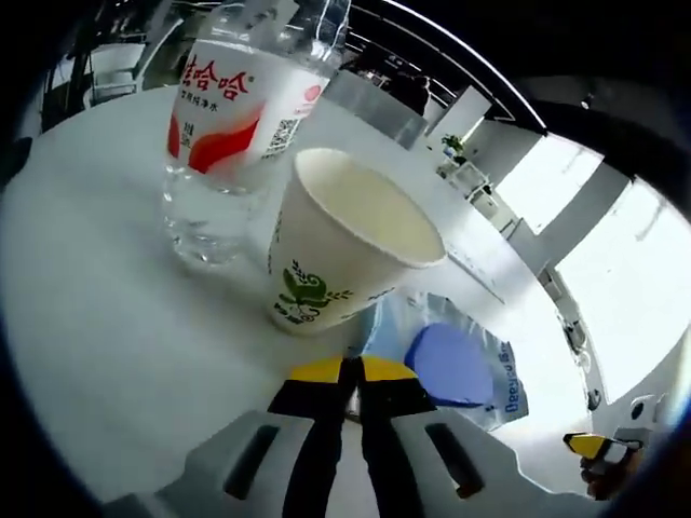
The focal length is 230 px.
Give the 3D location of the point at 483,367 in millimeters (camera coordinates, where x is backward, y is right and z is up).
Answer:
(-173, 125, -106)

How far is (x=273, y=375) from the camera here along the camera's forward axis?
9.8cm

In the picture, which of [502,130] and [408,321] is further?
[502,130]

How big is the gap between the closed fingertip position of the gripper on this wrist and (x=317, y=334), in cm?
1.9

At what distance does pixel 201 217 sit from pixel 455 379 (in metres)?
0.191

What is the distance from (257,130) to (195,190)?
0.036m

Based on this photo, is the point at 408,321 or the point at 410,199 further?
the point at 408,321

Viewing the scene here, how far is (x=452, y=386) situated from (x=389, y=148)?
0.619m

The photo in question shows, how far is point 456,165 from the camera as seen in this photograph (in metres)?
2.758

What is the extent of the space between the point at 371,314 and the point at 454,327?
86 mm

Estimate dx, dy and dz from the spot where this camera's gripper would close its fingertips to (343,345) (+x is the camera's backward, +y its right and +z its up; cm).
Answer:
(-0.8, -0.3, -0.4)

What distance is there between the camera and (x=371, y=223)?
116 mm

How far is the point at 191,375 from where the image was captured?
0.074m

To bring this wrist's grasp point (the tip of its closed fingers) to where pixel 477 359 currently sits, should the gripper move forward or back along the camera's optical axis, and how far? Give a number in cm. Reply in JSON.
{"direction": "forward", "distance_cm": 5.3}

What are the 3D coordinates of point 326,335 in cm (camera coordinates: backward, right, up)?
(-13.1, -1.5, -4.7)

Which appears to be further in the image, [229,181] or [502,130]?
[502,130]

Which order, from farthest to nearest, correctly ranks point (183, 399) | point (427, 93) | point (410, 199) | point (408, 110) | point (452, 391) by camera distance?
point (427, 93) > point (408, 110) > point (452, 391) > point (410, 199) > point (183, 399)

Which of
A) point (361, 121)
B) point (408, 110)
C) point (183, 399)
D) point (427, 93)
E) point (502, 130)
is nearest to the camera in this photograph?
point (183, 399)

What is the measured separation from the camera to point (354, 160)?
0.107 meters

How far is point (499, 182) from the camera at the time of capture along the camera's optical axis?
3.516m

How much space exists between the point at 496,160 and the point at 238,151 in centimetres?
528.1

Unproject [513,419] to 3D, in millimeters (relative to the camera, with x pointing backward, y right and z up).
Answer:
(-137, 158, -159)

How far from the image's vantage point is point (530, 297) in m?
0.555

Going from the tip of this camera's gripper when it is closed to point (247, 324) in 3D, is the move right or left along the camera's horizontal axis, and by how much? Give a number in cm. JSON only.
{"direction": "left", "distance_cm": 5.3}

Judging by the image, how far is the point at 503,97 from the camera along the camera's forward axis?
10.400 ft

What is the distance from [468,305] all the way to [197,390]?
0.285 metres

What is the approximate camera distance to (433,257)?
3.66 inches
